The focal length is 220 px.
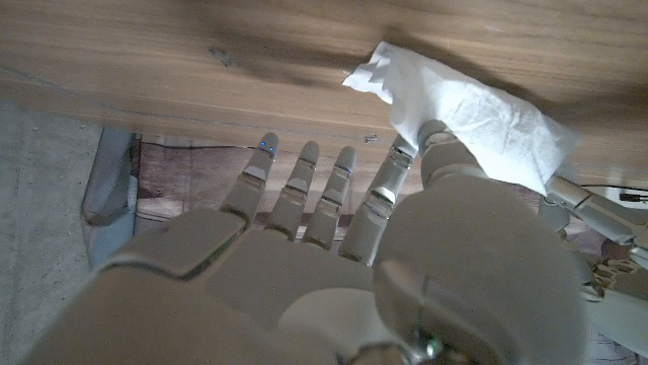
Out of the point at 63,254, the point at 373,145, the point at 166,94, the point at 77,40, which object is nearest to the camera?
the point at 77,40

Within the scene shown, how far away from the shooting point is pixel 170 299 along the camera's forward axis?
4.9cm

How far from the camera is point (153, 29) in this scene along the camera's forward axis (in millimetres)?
142

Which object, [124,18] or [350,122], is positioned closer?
[124,18]

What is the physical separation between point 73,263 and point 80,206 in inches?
5.03

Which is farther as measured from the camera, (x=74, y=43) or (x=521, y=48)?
(x=74, y=43)

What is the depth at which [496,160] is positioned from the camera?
0.148m

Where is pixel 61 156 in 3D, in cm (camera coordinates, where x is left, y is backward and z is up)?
(59.0, -49.7, 7.0)

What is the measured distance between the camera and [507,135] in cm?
13.8

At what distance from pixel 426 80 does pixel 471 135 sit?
1.79 inches

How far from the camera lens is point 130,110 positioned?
14.24 inches

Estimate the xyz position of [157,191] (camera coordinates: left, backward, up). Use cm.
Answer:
(48.3, -63.6, -0.1)

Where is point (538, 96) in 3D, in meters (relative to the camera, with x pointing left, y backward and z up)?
(-0.159, -0.170, 0.066)

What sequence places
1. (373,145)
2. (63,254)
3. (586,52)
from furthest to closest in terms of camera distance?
(63,254)
(373,145)
(586,52)

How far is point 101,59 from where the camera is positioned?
7.58 inches

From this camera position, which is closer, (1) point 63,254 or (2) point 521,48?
(2) point 521,48

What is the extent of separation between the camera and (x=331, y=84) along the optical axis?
0.189 metres

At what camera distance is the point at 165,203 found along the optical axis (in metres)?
0.650

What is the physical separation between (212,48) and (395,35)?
12.2 cm

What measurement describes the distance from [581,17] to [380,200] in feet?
0.378

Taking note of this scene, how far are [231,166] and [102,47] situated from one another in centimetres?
48.5

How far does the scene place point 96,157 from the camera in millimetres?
572

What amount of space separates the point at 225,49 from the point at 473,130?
16.9 cm
